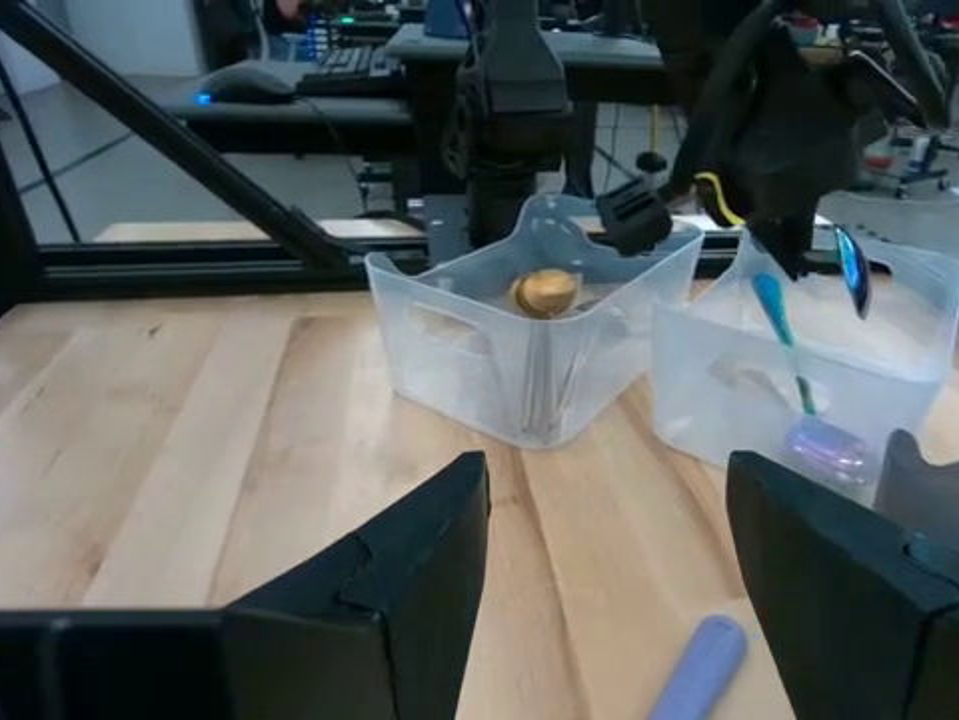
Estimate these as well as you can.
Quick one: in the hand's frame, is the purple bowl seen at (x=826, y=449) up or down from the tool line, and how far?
down by 8.5cm
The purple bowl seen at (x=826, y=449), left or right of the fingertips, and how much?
right by 11.3cm
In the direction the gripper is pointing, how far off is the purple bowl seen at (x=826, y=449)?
16.8cm
